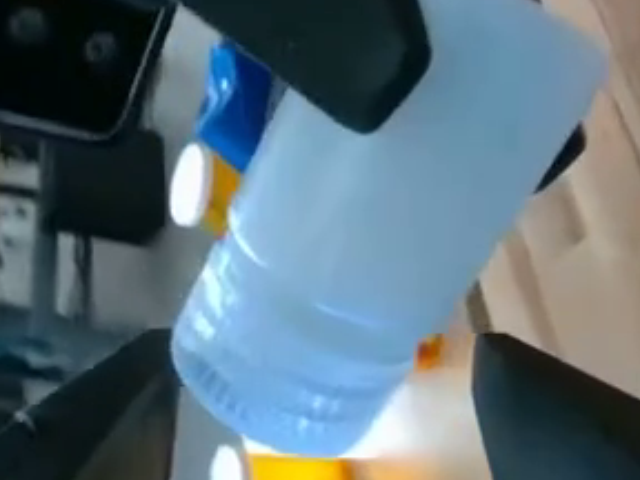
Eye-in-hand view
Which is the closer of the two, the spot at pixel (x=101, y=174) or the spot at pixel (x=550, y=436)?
The spot at pixel (x=550, y=436), by the look of it.
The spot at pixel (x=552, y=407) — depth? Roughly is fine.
Somewhere near 85mm.
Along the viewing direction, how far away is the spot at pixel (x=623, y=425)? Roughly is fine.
Maybe 78mm.
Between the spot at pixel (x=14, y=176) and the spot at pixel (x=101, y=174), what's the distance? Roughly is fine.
722mm
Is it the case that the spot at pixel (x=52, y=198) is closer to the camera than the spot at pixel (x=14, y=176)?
yes
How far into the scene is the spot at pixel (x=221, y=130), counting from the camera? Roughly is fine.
About 322mm from the camera.
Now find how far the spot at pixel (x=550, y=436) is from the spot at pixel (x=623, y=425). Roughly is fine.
About 10mm.
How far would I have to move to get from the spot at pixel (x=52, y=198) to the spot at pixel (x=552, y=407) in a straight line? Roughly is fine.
The distance is about 3625mm.
